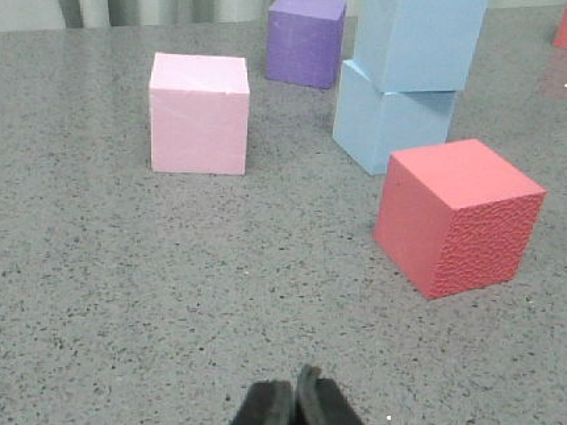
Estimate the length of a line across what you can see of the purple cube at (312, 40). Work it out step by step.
Real span ≈ 6.3 cm
Edge pixels: (267, 35), (340, 43)
Span in pixels = √((340 - 267)² + (43 - 35)²) = 73 px
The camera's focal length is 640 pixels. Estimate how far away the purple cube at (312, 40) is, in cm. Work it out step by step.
Distance from the camera = focal length × real span / span in pixels = 640 × 6.3 / 73 = 55.2 cm
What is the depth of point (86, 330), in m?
0.314
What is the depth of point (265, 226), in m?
0.397
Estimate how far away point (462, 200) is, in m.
0.324
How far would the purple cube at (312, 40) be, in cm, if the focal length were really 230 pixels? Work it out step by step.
Distance from the camera = focal length × real span / span in pixels = 230 × 6.3 / 73 = 19.8 cm
